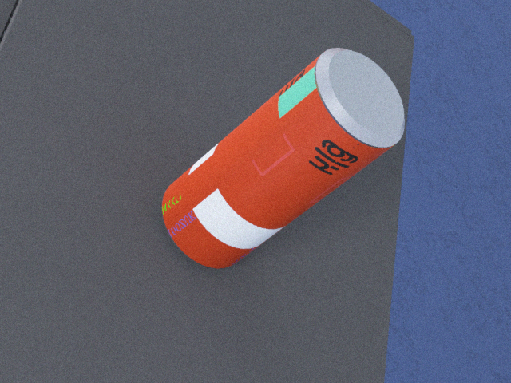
**Question:** Verify: width of the can > 90 mm? Write 1 for yes and 0 for no.
**Answer:** 0

**Question:** Work out how long the can is. Tell me briefly.
**Answer:** Tip to tip, the can measures about 138 mm.

